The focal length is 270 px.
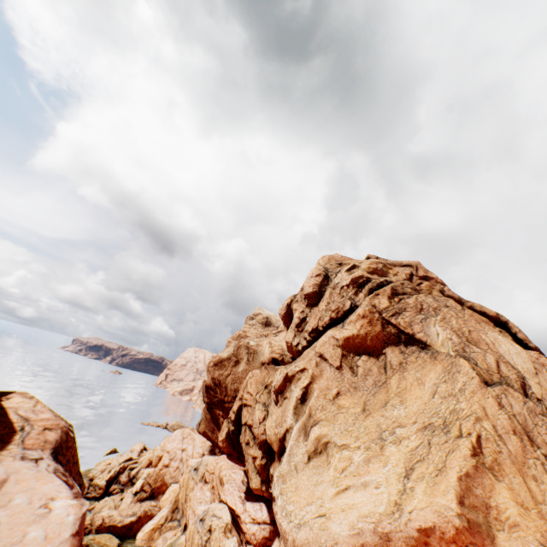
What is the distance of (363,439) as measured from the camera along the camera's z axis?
15.0m

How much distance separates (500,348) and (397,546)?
54.0ft

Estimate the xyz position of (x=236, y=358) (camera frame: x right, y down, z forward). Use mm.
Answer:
(-4826, 11038, 35500)

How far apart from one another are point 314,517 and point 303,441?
374 centimetres

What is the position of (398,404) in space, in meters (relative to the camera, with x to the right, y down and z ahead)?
(7.68, 8.05, 16.78)

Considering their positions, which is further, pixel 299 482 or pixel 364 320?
pixel 364 320

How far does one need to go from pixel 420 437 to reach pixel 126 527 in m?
38.3

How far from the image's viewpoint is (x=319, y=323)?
2362 cm

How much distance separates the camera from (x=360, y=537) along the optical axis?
447 inches

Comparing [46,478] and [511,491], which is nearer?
[511,491]

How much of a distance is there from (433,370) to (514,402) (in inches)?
174

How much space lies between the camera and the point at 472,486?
12219 millimetres

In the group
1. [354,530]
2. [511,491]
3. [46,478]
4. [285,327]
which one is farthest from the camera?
[285,327]

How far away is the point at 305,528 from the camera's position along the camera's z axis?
38.8 ft

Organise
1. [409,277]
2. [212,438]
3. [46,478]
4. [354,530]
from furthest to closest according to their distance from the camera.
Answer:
[212,438], [409,277], [46,478], [354,530]

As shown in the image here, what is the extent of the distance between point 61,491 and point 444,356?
2555 centimetres

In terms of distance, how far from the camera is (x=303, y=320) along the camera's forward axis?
83.3 ft

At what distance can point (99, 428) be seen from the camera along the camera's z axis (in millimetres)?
68688

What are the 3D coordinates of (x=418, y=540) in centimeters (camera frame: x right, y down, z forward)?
(582, 1073, 1098)

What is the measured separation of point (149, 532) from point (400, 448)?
117ft

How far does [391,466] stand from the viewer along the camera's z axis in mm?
13539

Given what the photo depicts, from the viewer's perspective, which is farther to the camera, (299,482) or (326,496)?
(299,482)

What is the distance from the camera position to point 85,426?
221 ft
